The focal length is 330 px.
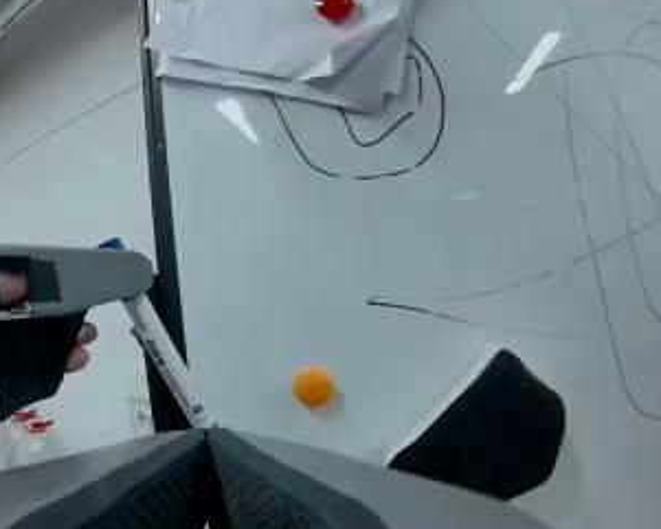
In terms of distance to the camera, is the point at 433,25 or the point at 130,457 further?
the point at 433,25

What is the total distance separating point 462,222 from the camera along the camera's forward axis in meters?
0.235

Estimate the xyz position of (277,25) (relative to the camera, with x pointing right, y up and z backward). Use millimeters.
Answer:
(-31, 202, -247)

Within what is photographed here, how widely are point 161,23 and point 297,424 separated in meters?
0.383

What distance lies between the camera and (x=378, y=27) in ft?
0.750

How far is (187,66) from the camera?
0.251 m

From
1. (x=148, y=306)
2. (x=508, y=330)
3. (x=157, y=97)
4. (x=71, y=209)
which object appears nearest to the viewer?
(x=148, y=306)

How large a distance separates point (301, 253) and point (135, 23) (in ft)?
6.567

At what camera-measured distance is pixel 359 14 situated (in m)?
0.239

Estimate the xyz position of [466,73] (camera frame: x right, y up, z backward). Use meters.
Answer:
(0.107, 0.136, -0.234)

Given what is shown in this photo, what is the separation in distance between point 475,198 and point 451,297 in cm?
6.8

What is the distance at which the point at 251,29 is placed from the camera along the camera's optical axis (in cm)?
24.8

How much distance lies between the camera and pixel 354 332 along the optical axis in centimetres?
24.3

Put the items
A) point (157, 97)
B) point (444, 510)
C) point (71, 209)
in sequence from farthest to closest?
point (71, 209) > point (157, 97) > point (444, 510)

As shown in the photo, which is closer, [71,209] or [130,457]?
[130,457]

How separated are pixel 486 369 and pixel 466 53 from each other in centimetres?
21.7

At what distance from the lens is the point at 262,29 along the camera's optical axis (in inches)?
9.75

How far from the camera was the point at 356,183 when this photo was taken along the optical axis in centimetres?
24.3

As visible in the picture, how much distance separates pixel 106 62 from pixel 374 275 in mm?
2032

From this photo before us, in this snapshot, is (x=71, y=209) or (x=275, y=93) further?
(x=71, y=209)

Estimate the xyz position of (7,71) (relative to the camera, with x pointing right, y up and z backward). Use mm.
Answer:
(-2308, 1574, -1501)

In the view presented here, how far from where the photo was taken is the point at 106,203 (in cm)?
137.0

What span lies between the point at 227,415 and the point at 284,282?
0.124m
